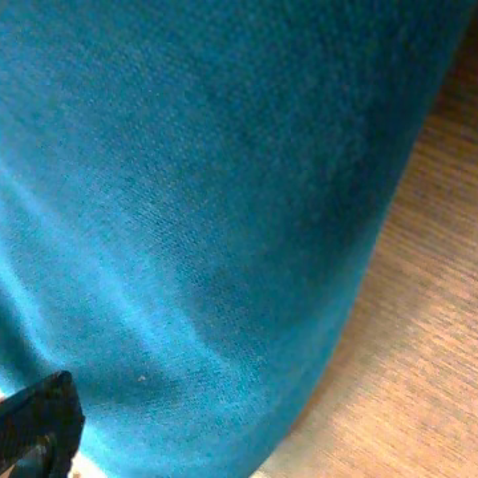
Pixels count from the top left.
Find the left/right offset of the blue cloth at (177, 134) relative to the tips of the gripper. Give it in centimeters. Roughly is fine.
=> left: 2 centimeters
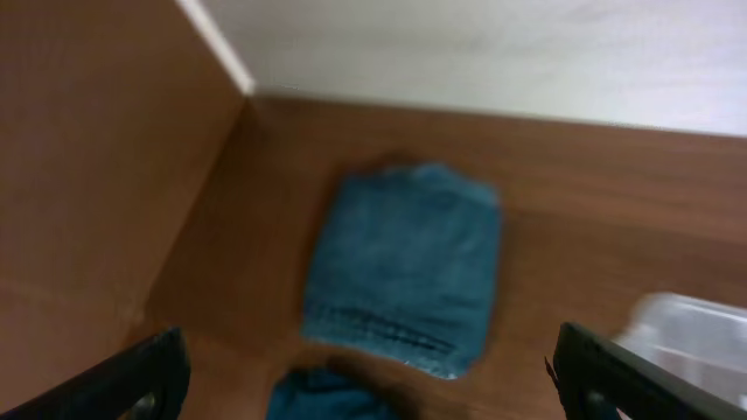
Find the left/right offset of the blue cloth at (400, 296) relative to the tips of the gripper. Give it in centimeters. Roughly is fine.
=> right: 3 centimeters
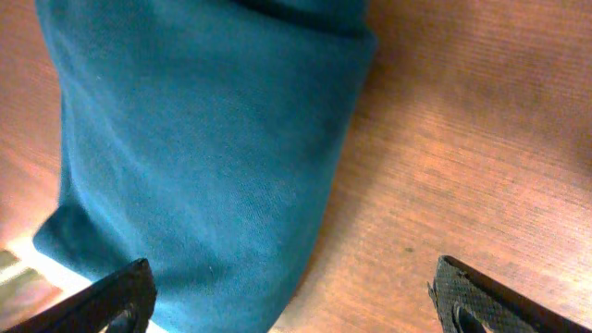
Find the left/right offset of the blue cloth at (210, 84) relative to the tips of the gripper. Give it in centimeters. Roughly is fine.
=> left: 3 centimeters
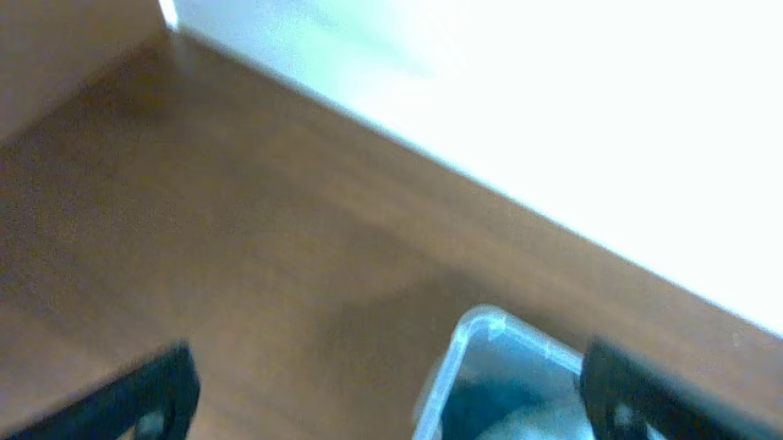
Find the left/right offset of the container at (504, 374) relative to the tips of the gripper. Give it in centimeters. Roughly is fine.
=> right: 11 centimeters
